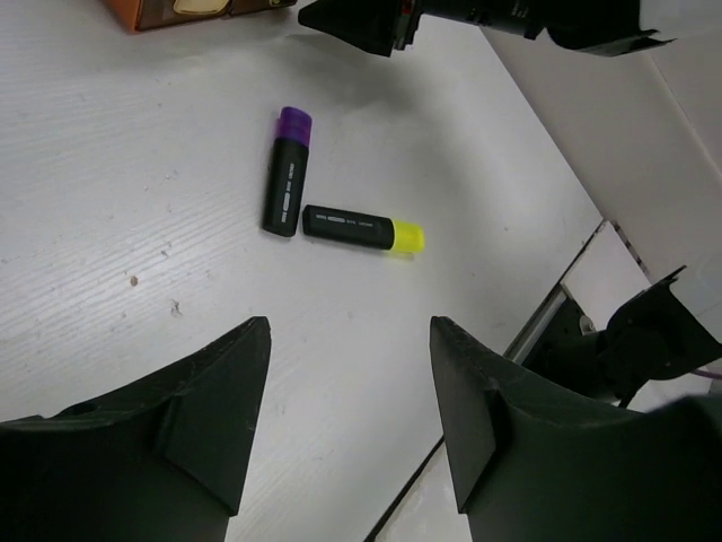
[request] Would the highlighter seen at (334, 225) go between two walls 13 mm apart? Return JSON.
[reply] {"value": false}
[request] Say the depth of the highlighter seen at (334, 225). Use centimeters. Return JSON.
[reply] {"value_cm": 32.7}
